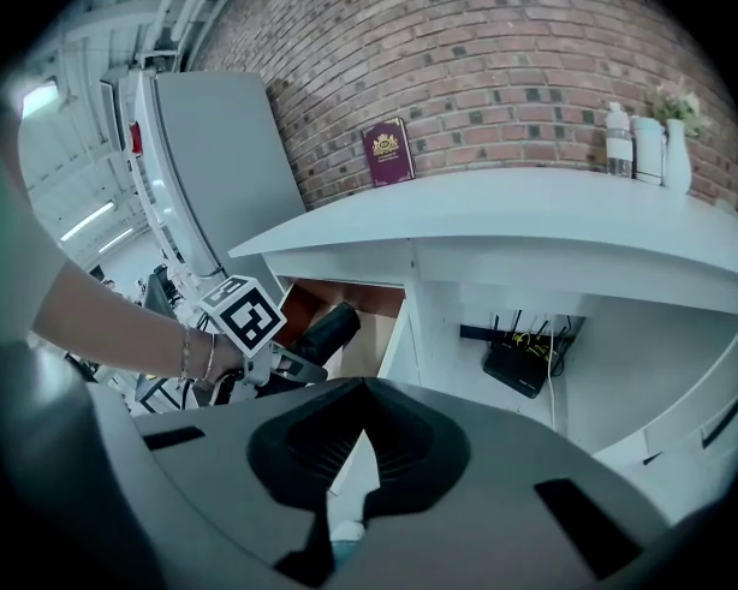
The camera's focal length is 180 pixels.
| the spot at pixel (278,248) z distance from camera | 18 centimetres |
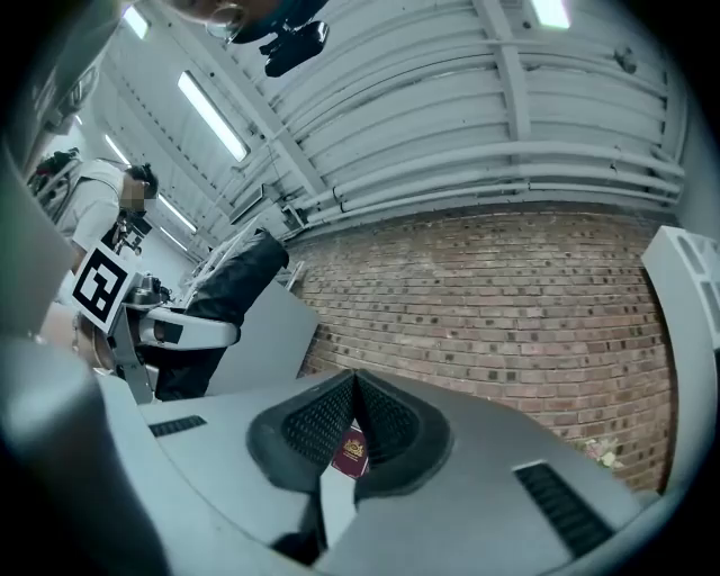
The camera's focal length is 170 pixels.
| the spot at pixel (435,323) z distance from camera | 82 centimetres |
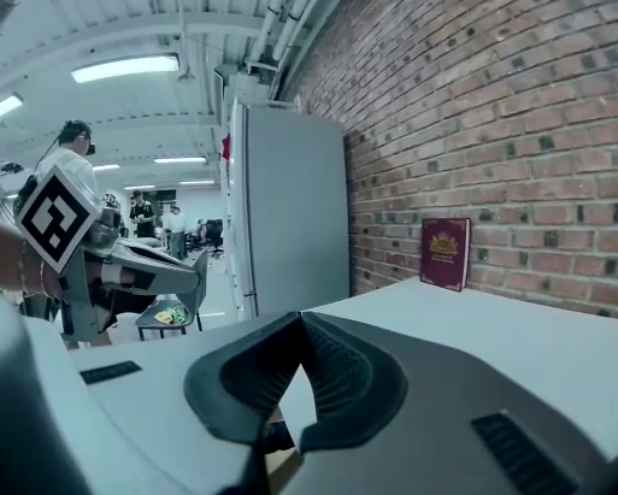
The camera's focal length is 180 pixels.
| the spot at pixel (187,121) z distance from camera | 229 centimetres |
